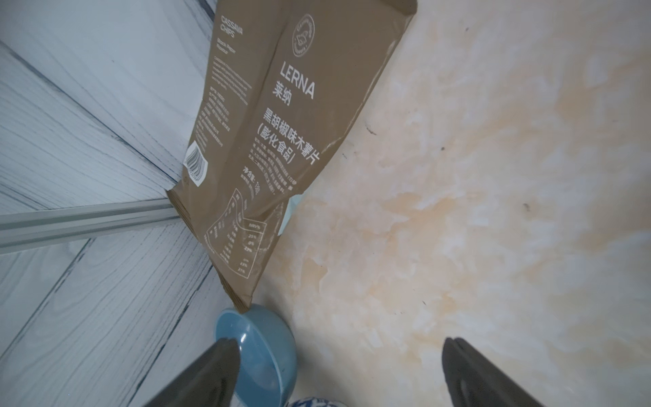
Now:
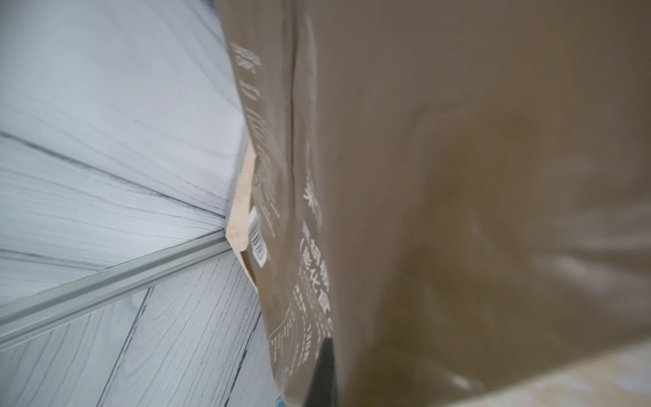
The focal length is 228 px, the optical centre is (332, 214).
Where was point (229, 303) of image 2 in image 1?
[174, 261]
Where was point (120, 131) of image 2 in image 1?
[98, 66]
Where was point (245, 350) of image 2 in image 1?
[187, 305]
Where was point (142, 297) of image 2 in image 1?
[81, 246]
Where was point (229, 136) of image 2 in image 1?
[192, 98]
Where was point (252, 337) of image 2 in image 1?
[195, 295]
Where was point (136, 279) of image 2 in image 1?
[77, 226]
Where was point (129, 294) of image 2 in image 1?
[66, 240]
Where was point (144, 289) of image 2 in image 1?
[84, 239]
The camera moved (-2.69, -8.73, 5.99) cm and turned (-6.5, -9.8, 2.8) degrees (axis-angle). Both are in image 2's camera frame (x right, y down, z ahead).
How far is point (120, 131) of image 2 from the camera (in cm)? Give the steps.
Match in image 1: (98, 66)
Lens distortion: small, but non-square pixels can throw off triangulation
Depth by eye ≈ 17.5 cm
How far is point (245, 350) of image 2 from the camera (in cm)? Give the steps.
Match in image 1: (187, 305)
Lens distortion: small, but non-square pixels can throw off triangulation
Depth by eye ≈ 31.8 cm
